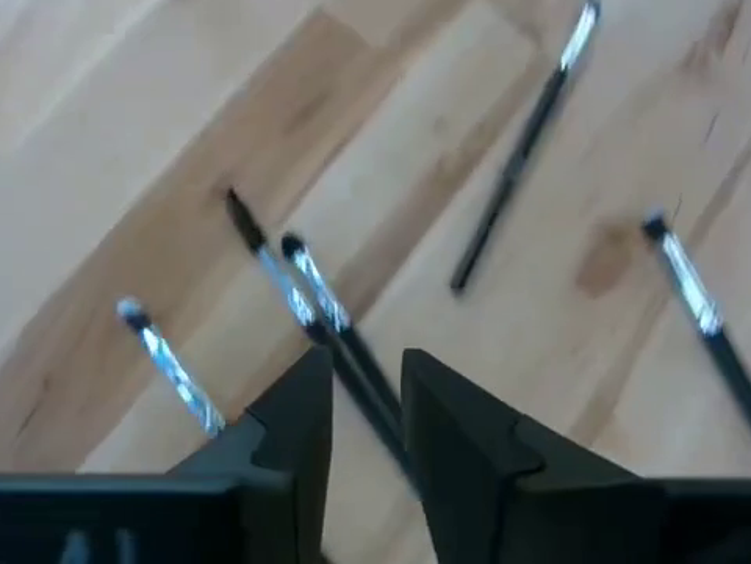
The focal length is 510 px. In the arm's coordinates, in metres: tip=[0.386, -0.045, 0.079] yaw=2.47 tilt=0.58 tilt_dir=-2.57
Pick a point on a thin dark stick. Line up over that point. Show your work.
Thin dark stick: pixel (698, 303)
Going straight down, the gripper lands at: (317, 381)
Gap right in the picture ≈ 0.151 m
Gap up in the picture ≈ 0.030 m
Picture right, in the arm's axes = (cos(yaw), sin(yaw)) = (cos(2.47), sin(2.47)) = (-0.783, 0.622)
Picture up, in the arm's axes = (-sin(yaw), cos(yaw)) = (-0.622, -0.783)
Move = gap right × picture right + gap up × picture up = 0.151 × (-0.783, 0.622) + 0.030 × (-0.622, -0.783) = (-0.137, 0.070) m
New position = tip + move = (0.386, -0.045) + (-0.137, 0.070) = (0.249, 0.025) m
Distance to move = √((-0.137)² + 0.070²) = 0.154 m
Lined up to begin with (within 0.02 m)? 0.154 ≥ 0.02, so no
